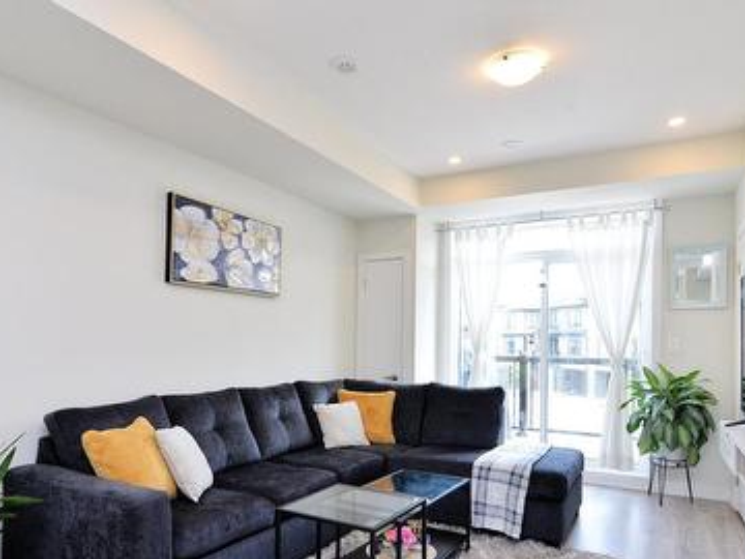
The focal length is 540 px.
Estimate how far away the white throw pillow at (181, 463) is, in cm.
261.0
